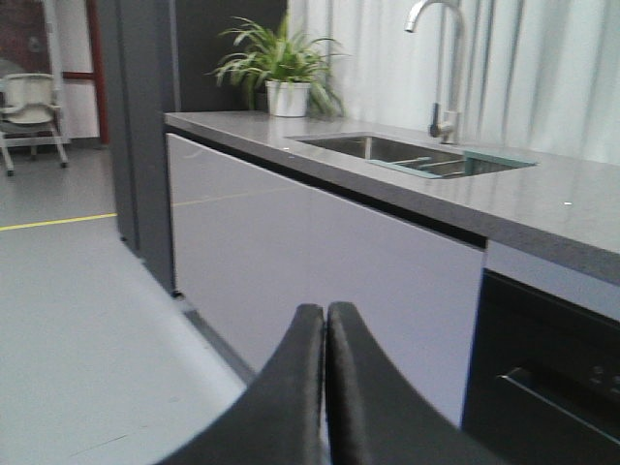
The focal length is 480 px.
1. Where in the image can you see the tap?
(457, 64)
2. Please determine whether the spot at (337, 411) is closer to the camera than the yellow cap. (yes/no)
No yellow cap in this image
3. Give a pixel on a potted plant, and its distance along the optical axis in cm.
(281, 64), 183 centimeters
